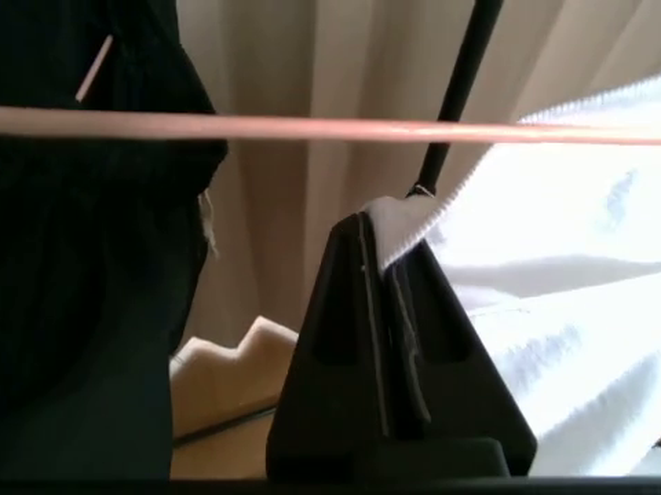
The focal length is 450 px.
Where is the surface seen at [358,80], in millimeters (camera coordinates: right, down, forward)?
(42, -253, 675)

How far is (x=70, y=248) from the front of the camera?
0.769ft

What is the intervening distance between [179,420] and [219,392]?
0.11 meters

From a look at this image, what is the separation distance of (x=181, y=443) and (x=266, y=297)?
38.7 cm

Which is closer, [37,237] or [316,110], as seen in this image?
[37,237]

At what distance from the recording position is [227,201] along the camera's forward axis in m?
0.82

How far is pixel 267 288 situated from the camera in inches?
41.59

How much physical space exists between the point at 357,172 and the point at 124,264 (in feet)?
1.98

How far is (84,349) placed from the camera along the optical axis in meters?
0.23

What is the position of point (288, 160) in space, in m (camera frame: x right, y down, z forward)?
(-0.072, -0.150, 0.771)

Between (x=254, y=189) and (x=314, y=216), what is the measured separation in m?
0.14

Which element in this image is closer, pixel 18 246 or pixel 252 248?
pixel 18 246

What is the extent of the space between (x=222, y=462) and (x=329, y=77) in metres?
0.87

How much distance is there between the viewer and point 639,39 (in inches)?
26.37

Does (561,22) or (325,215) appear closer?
(561,22)

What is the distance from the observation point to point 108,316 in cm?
24.5

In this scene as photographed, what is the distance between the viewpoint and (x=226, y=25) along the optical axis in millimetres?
579

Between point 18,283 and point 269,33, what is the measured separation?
0.50 metres

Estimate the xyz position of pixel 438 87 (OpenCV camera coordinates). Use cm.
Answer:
(17.0, -25.4, 70.3)

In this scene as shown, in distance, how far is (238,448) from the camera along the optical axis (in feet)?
3.44

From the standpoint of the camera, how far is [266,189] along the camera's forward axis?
0.81 meters

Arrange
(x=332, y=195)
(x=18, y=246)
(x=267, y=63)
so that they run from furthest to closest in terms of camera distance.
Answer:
(x=332, y=195)
(x=267, y=63)
(x=18, y=246)

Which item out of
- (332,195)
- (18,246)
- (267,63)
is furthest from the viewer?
(332,195)
